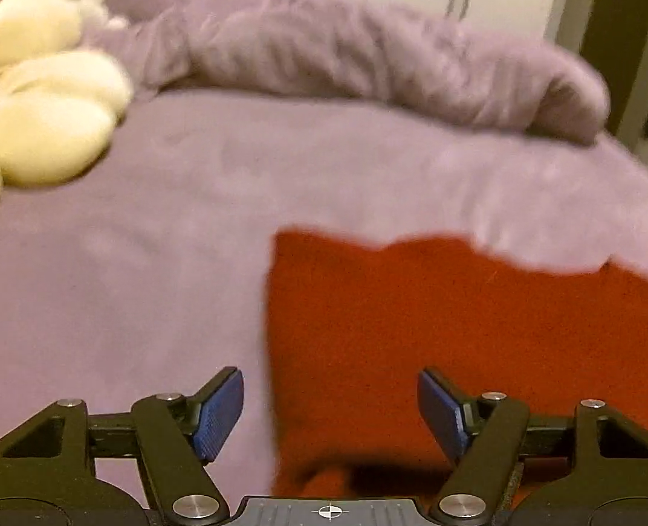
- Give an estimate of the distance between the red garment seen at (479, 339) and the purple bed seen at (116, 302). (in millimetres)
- 258 millimetres
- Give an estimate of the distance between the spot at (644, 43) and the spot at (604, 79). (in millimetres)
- 534 millimetres
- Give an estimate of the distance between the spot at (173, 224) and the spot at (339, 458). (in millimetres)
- 271 millimetres
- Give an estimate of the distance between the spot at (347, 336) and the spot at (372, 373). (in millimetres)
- 32 millimetres
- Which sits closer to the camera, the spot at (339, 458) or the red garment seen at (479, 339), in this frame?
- The spot at (339, 458)
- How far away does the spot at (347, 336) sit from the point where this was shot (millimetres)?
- 282 millimetres
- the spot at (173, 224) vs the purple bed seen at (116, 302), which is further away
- The spot at (173, 224)
